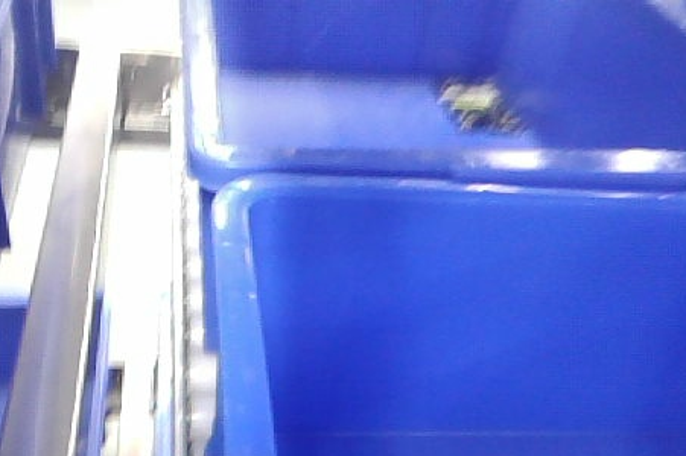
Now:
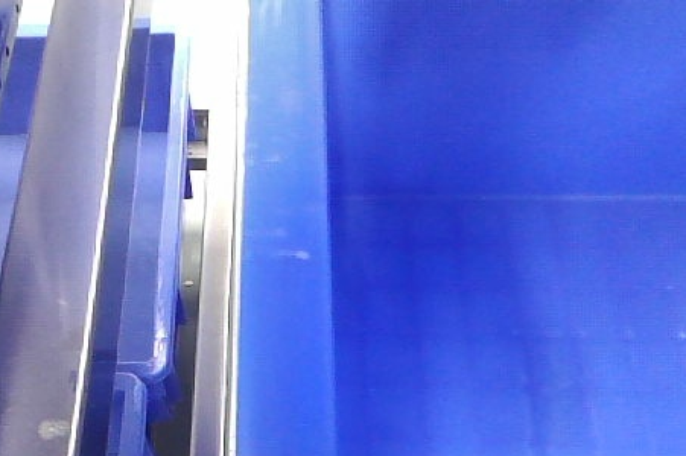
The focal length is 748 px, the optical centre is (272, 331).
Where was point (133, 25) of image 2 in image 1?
[93, 298]
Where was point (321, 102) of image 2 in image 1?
[264, 360]
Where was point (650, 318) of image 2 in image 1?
out of view
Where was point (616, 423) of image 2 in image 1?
out of view
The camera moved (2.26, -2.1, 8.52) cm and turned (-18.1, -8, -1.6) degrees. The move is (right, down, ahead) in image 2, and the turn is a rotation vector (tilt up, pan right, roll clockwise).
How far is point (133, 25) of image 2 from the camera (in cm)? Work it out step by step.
Match in image 1: (93, 298)
Lens distortion: small
With the camera's turn undone = (93, 298) rotated by (18.1, 8, 1.6) degrees = (198, 49)
Disparity in x = 198 - 133 = 65 px
Pixels from centre = 198 - 272 = -74 px
Depth = (focal length * move right - pixels from centre * move ahead) / disparity = (748 * 2.26 - (-74) * 8.52) / 65 = (1690.48 - (-630.48)) / 65 = 2320.96 / 65 = 35.7 cm
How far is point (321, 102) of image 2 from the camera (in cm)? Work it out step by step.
Match in image 1: (264, 360)
Lens distortion: small
With the camera's turn undone = (264, 360) rotated by (18.1, 8, 1.6) degrees = (374, 118)
Disparity in x = 374 - 321 = 53 px
Pixels from centre = 374 - 272 = 102 px
Depth = (focal length * move right - pixels from centre * move ahead) / disparity = (748 * 2.26 - 102 * 8.52) / 53 = (1690.48 - 869.04) / 53 = 821.44 / 53 = 15.5 cm
